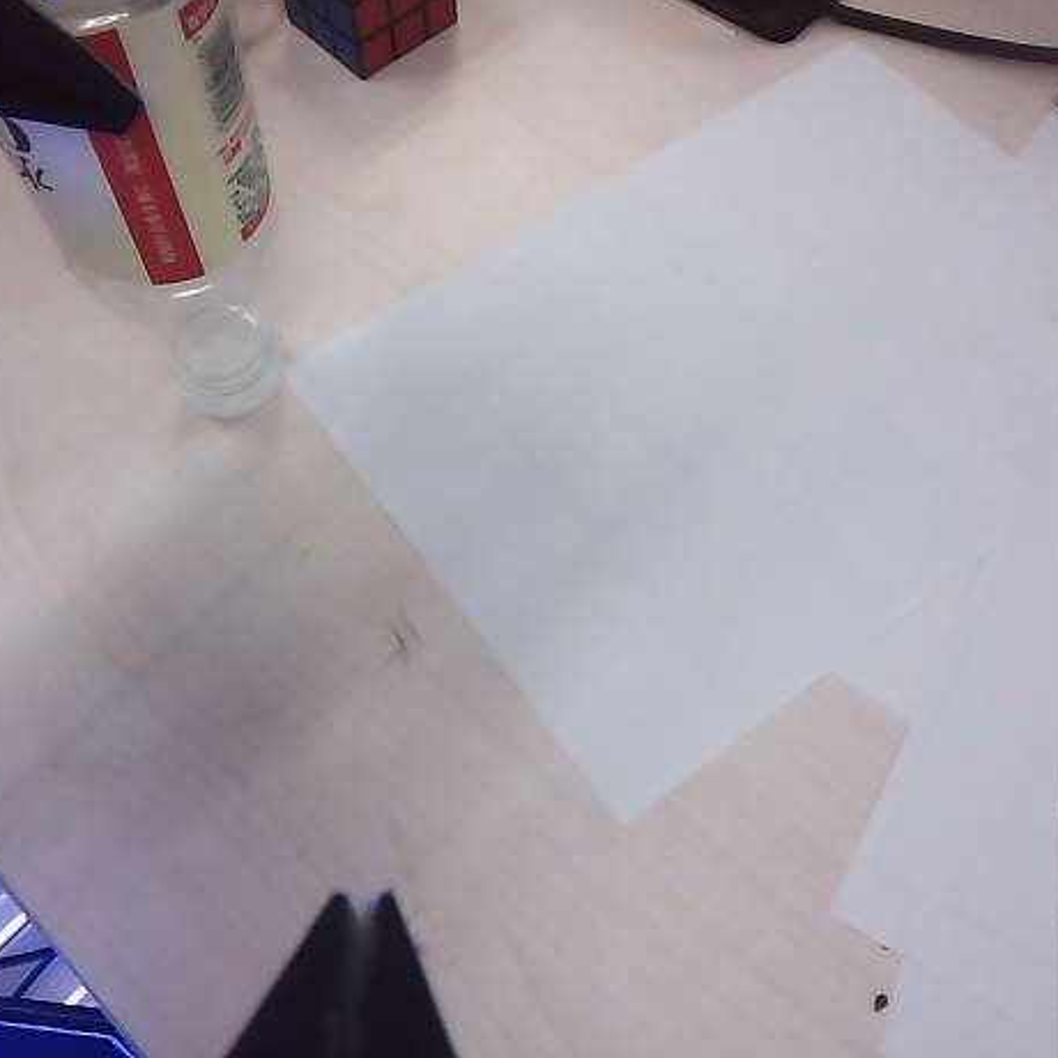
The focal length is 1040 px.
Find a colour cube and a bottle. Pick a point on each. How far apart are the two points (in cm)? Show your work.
Colour cube: pixel (369, 5), depth ≈ 45.1 cm
Bottle: pixel (155, 208), depth ≈ 25.7 cm
Gap in the image plane ≈ 14.6 cm
Depth gap = 45.1 − 25.7 = 19.4 cm
Straight-line distance = √(gap in the image plane² + depth gap²) = √(14.6² + 19.4²) = 24.3 cm
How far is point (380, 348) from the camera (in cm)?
40.6
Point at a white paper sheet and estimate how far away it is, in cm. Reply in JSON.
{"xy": [686, 438], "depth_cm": 38.0}
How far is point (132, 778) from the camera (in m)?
0.332
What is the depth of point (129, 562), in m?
0.369
